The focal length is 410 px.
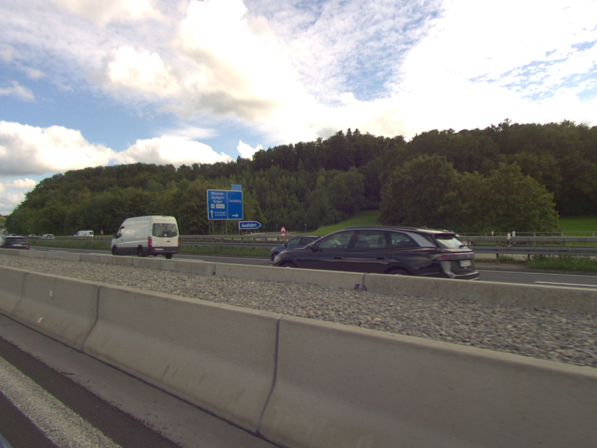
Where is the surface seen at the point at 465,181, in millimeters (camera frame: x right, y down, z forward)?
(16769, -4142, 40810)

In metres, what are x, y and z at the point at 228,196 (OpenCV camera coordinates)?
(-10.18, -3.84, 60.56)

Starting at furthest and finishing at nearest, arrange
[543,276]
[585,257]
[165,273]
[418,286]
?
[165,273]
[543,276]
[585,257]
[418,286]

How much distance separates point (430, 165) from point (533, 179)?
9814 millimetres

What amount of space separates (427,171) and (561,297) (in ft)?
135

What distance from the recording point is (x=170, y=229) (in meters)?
22.7

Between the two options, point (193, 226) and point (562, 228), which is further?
point (562, 228)

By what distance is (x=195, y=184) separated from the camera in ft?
259

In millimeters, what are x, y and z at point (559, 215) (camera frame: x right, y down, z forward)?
(23811, -769, 36857)

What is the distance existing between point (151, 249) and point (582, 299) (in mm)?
22838

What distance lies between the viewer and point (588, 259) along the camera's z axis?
5.93 metres

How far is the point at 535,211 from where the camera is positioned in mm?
34785

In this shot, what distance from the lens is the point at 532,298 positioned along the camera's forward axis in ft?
13.8

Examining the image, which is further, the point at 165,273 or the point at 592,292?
the point at 165,273

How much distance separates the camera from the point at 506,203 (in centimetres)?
3731

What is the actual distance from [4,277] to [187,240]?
14278 mm

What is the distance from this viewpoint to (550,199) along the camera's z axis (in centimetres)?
3547

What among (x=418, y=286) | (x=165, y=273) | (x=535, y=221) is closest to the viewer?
(x=418, y=286)

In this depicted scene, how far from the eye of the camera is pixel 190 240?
76.6 feet

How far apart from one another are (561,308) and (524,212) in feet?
119

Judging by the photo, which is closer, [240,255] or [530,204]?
[240,255]

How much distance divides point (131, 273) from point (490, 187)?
130ft

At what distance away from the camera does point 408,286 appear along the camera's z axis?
16.8ft
